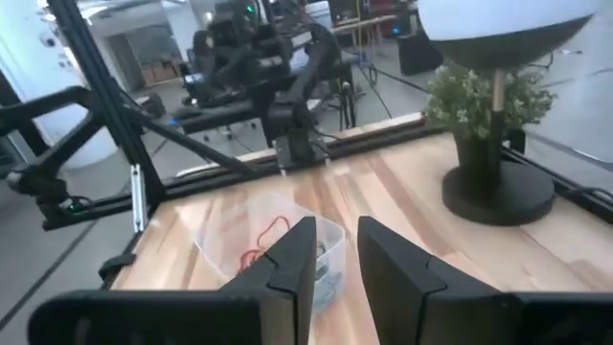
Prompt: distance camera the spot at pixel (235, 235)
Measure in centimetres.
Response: Close to 56 centimetres.

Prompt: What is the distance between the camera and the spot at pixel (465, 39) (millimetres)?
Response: The depth is 352 millimetres.

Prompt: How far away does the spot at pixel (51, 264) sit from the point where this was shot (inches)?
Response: It's roughly 83 inches from the lens.

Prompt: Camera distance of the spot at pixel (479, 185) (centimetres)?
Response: About 49 centimetres.

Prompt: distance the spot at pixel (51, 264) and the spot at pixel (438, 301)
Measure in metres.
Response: I get 2.77 metres.

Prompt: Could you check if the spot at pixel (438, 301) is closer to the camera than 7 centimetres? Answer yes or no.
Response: yes

